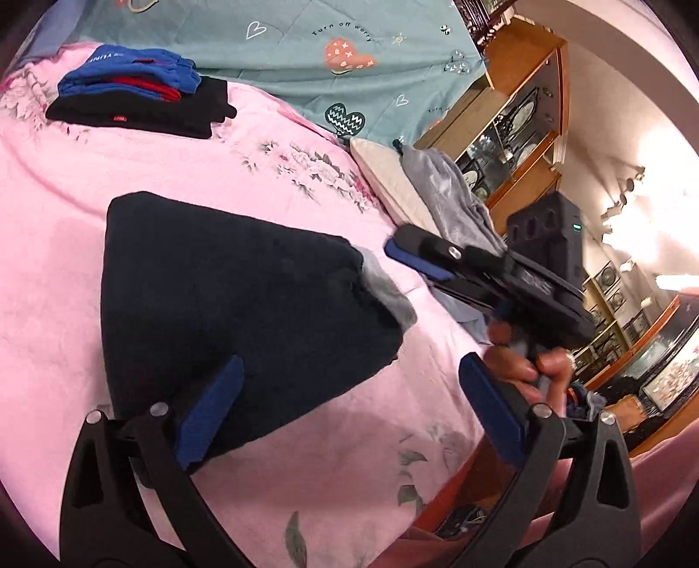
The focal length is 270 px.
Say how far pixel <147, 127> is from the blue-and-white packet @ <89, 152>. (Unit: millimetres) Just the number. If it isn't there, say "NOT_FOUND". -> NOT_FOUND
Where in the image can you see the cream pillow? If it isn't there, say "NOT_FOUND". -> <389, 184>
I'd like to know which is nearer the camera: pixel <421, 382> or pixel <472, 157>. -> pixel <421, 382>
